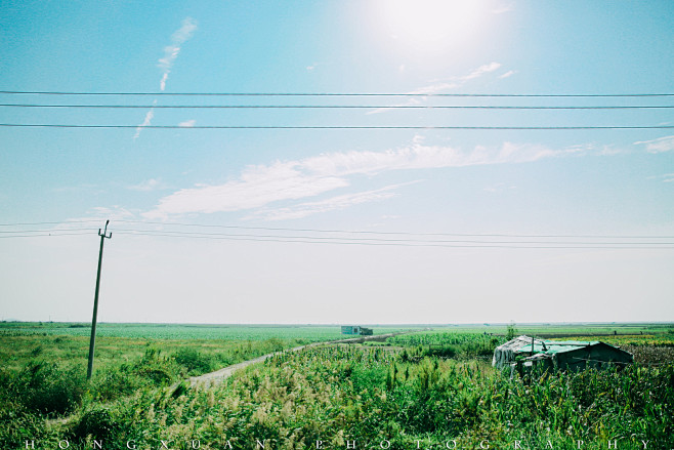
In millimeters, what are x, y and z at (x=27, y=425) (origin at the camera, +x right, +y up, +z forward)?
(-8309, -5383, 9891)

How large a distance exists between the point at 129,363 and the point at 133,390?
6.92 metres

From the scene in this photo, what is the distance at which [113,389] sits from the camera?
658 inches

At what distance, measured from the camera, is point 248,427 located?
328 inches

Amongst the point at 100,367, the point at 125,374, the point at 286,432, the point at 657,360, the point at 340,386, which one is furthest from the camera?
the point at 657,360

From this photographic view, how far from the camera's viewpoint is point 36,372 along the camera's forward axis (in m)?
15.0

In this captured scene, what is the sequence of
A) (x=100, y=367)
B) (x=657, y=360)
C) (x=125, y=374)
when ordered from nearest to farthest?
(x=125, y=374)
(x=100, y=367)
(x=657, y=360)

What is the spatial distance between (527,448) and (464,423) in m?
1.79

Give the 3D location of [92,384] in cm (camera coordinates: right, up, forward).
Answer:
(-1052, -688, 1589)

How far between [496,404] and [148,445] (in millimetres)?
8467

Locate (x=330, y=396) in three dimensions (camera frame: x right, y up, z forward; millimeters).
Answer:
(-192, -4938, 10648)

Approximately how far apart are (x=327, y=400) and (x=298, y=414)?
1.11m

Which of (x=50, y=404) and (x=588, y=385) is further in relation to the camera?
(x=50, y=404)

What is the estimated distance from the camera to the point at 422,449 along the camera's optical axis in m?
7.88

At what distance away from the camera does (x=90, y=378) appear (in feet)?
56.1

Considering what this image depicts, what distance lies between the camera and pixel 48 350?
41.2 meters

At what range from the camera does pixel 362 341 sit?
7225cm

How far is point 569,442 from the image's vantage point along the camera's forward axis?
749cm

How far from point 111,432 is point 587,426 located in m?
11.3

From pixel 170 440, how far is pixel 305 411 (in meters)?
3.04

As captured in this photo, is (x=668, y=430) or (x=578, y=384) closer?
(x=668, y=430)

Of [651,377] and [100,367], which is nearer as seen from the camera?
[651,377]

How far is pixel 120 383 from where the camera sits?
17.5 m
